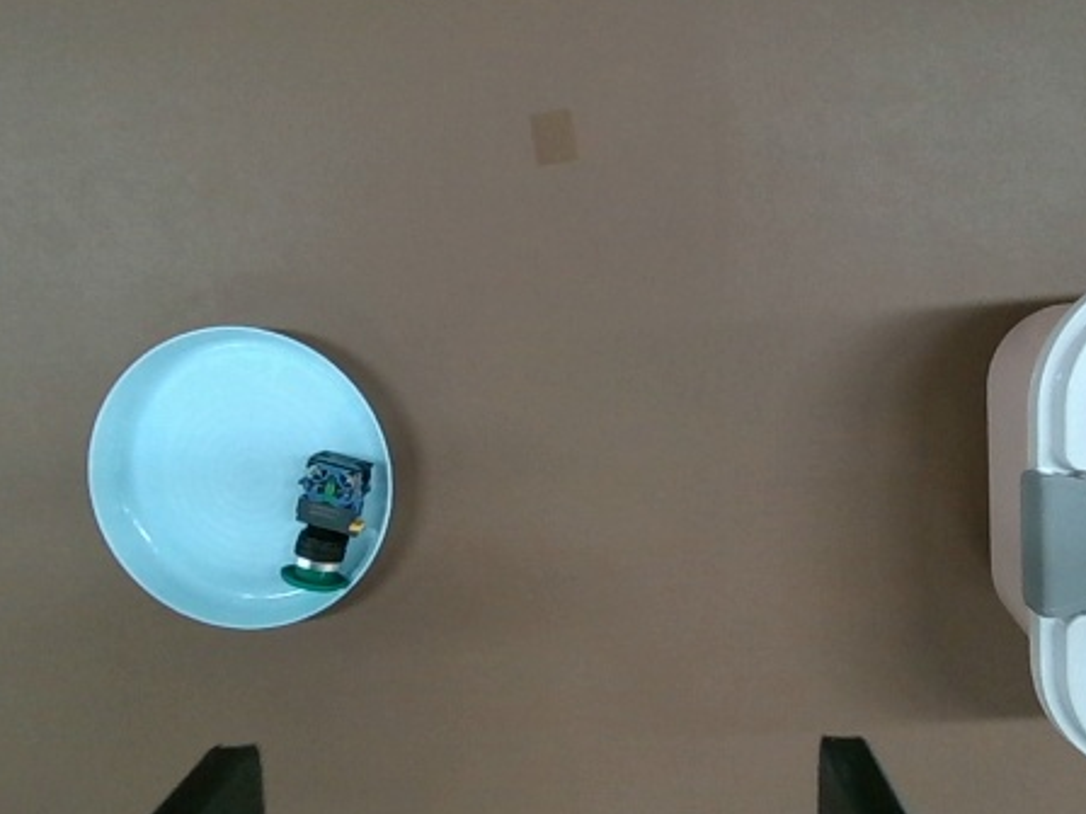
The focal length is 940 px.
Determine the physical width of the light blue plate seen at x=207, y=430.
about 0.185 metres
